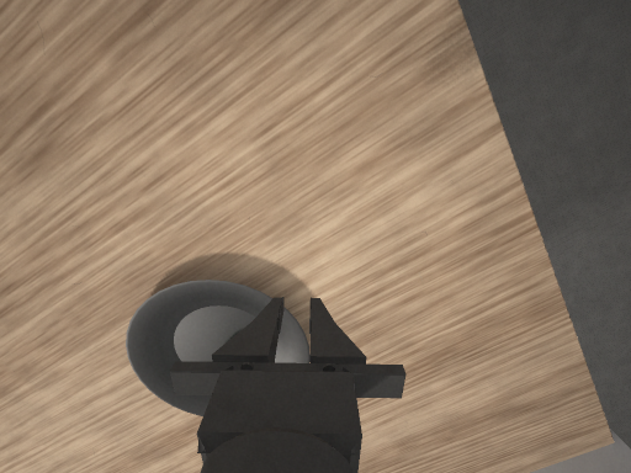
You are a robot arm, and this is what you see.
What's the camera's distance to the spot at [152, 405]? 40.4 centimeters.
I'm trying to figure out if the spot at [160, 349] or the spot at [70, 430] is closer to the camera. Which? The spot at [160, 349].
Tell me which of the spot at [5, 271] and the spot at [136, 468] is more distant from the lens. The spot at [136, 468].
Distance from camera to the spot at [14, 117]: does it exceed 60 centimeters? True or false? False.
Find the depth of the plate seen at [199, 333]. 35.2 centimeters.
The spot at [455, 234] — depth? 31.2 centimeters.
